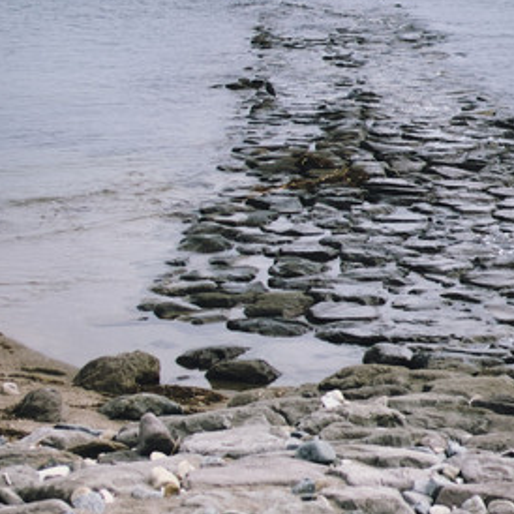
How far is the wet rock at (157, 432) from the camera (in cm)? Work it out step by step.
Edge pixels: (149, 413), (149, 456)
True size ≈ 24.7 cm
Size in the image = 456 - 413 = 43 px
Focal length ≈ 1230 px
Depth = focal length * true size / size in the image = 1230 * 24.7 / 43 = 706.5 cm
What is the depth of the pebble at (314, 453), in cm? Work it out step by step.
Edge pixels: (298, 446), (337, 460)
True size ≈ 22.7 cm
Size in the image = sqrt((337 - 298)^2 + (460 - 446)^2) = 41 px
Depth = focal length * true size / size in the image = 1230 * 22.7 / 41 = 681.0 cm
